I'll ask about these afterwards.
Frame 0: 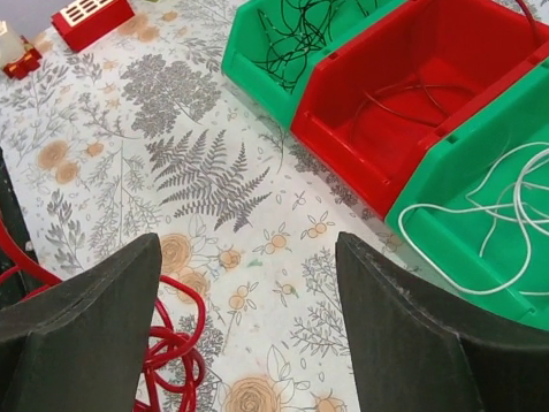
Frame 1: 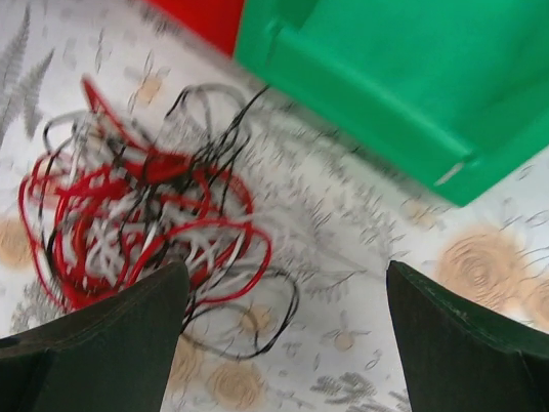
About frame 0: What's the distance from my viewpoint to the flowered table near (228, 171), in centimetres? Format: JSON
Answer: {"result_cm": 43.2}
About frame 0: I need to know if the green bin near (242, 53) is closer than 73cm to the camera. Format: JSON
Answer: {"result": true}
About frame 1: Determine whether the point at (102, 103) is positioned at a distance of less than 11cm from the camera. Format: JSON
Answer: {"result": false}
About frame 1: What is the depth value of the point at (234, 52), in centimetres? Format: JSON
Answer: {"result_cm": 17.5}
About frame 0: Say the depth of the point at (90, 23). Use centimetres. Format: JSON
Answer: {"result_cm": 57.8}
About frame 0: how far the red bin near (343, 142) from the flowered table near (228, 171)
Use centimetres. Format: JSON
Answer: {"result_cm": 12.3}
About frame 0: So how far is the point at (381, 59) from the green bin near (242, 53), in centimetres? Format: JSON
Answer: {"result_cm": 13.8}
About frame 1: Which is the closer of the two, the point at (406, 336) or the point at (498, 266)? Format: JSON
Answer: {"result": "point at (406, 336)"}
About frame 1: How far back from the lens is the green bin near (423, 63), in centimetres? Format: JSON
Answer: {"result_cm": 19.7}
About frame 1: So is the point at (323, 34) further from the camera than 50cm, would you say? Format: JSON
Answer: {"result": false}
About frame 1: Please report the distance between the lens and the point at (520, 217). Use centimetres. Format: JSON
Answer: {"result_cm": 19.5}
